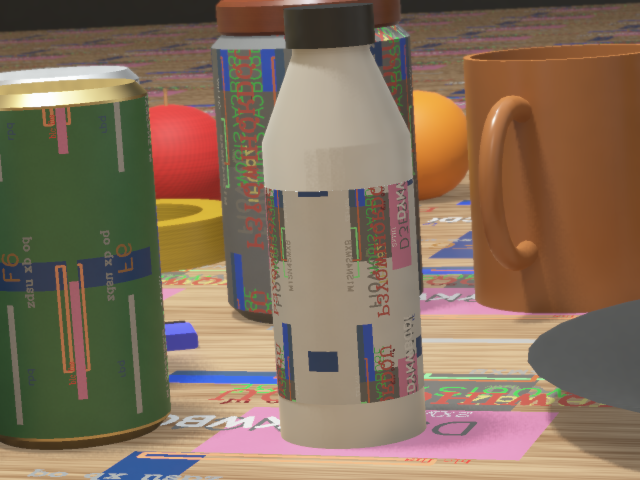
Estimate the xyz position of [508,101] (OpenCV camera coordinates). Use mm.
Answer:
(79, -58, 858)

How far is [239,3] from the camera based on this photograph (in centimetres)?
88.0

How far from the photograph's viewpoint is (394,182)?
67.3 centimetres

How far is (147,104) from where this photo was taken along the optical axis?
0.709 meters

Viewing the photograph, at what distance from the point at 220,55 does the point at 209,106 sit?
113.1 cm

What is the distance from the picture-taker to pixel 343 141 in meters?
0.663

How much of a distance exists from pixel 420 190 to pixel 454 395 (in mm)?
499

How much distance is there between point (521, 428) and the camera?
2.268 feet

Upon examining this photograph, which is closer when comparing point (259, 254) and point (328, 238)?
point (328, 238)

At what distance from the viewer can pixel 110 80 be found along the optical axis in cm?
72.1

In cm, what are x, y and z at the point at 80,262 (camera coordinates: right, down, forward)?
(-8.0, 0.8, 68.7)

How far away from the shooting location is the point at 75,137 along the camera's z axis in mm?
682

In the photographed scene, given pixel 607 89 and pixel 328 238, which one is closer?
pixel 328 238

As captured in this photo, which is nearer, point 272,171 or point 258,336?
point 272,171

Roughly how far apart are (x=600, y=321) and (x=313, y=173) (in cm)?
15.7

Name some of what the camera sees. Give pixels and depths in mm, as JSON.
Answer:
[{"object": "mug", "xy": [554, 176], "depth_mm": 873}, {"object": "bottle", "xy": [342, 240], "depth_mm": 667}]

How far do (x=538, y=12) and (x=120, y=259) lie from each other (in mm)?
2816

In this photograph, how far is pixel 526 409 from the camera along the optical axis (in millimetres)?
717
